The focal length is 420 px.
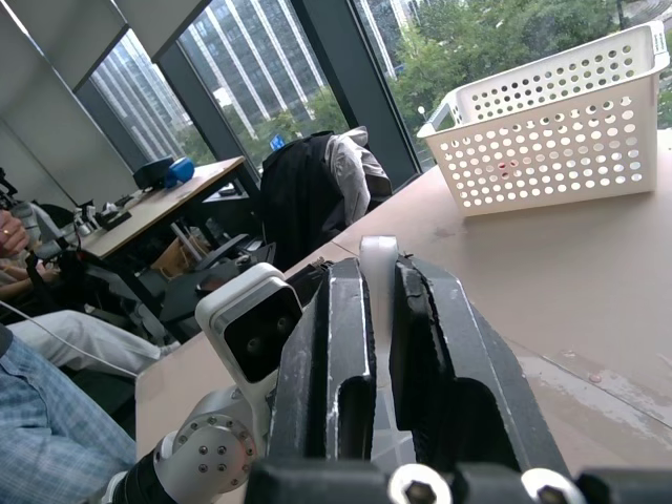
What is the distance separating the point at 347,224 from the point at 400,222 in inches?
12.82

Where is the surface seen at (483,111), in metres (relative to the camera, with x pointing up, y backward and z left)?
(0.199, -0.584, -0.216)

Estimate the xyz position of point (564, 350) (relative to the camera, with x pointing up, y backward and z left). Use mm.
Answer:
(-75, -332, -186)

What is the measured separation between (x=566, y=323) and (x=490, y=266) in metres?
0.117

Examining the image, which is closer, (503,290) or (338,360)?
(338,360)

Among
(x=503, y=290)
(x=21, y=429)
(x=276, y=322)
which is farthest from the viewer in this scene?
(x=21, y=429)

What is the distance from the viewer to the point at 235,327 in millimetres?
211

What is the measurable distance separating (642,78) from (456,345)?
411mm

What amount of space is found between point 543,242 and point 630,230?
7.6 centimetres

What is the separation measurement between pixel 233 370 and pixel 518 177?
38.6 centimetres

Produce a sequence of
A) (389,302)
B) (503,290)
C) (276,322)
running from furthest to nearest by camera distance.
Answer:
(503,290) → (276,322) → (389,302)

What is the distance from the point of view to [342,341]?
0.066m

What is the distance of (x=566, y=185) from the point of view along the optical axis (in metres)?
0.445

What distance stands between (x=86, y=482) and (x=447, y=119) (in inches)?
27.29

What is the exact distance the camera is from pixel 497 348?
68mm

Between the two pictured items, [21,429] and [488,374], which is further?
[21,429]

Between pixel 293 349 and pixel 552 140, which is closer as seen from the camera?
pixel 293 349

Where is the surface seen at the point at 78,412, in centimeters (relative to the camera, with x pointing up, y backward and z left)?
(-24.4, -65.8, 38.8)

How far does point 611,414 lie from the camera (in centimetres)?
27.7

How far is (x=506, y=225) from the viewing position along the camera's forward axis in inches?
19.41

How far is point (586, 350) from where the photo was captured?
1.055ft

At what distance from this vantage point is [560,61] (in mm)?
507

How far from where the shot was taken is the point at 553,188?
45.4 centimetres
